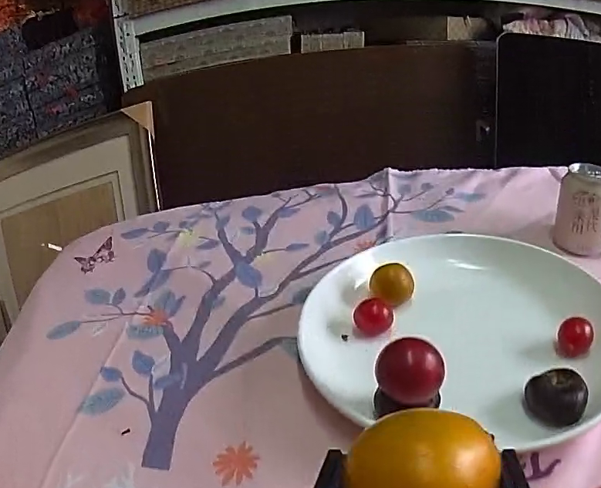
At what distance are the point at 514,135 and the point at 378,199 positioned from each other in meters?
0.690

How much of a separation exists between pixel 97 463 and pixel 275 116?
98.9 cm

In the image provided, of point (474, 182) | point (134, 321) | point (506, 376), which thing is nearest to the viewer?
point (506, 376)

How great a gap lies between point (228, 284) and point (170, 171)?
0.811 meters

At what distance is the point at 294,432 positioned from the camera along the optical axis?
29.7 cm

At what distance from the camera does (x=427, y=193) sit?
600 millimetres

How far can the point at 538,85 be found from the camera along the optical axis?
101.9cm

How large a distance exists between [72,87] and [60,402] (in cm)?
111.9

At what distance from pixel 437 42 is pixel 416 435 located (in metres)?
1.202

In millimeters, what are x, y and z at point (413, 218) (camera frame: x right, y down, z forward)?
(128, -31, 540)

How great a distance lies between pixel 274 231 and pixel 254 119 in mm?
686

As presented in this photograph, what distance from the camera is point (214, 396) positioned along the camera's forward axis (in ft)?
1.124

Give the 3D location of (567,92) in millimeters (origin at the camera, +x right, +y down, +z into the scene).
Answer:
(625, -412, 1013)

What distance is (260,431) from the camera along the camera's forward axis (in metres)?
0.304

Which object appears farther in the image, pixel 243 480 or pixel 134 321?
pixel 134 321

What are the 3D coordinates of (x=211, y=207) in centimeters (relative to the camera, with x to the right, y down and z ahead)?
(-12.3, -5.2, 64.6)

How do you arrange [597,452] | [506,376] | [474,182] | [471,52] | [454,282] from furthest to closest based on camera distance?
[471,52] → [474,182] → [454,282] → [506,376] → [597,452]

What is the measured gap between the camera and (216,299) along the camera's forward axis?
451mm

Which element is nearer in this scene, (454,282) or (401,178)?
(454,282)

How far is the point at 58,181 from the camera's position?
1152 millimetres

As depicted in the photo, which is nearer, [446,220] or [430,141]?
[446,220]

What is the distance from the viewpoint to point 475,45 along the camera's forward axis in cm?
108.0

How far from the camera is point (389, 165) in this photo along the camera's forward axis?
47.47 inches
